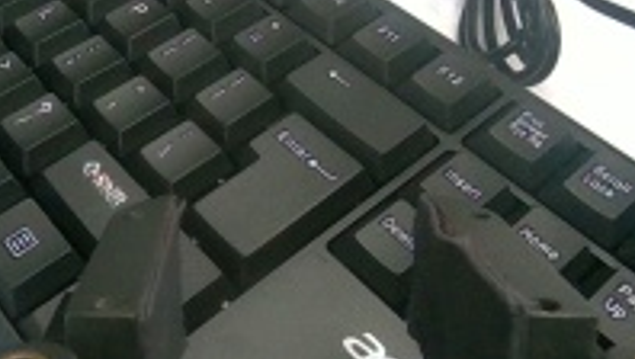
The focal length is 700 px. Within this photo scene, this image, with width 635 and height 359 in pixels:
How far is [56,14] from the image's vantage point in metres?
0.174

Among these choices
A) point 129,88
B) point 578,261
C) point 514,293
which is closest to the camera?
point 514,293

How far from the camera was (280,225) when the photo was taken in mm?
138

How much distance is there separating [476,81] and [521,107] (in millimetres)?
12

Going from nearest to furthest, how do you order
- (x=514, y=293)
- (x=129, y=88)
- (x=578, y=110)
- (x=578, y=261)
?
1. (x=514, y=293)
2. (x=578, y=261)
3. (x=129, y=88)
4. (x=578, y=110)

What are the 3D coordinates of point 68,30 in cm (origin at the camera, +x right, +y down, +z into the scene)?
(-6.3, -3.8, 17.1)

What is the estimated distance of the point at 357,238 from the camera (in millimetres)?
138

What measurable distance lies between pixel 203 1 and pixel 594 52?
0.369 ft

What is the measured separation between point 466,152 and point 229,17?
67 millimetres

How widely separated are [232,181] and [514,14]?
0.350 ft

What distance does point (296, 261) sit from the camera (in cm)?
13.8

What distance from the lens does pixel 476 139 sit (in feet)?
0.514

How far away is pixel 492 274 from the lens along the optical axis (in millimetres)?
80

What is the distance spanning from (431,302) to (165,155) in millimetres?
74

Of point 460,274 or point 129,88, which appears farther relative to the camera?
point 129,88

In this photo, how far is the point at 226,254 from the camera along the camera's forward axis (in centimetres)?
13.6

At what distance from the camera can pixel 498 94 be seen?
0.547 feet

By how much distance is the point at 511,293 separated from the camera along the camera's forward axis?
7.5cm

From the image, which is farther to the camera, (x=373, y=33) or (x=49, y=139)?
(x=373, y=33)

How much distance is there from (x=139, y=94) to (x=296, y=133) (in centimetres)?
3.8

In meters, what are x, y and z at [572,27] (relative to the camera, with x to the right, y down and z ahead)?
(0.074, -0.044, 0.216)

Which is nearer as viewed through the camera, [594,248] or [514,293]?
[514,293]

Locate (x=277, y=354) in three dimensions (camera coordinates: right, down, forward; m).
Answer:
(-0.008, 0.032, 0.125)
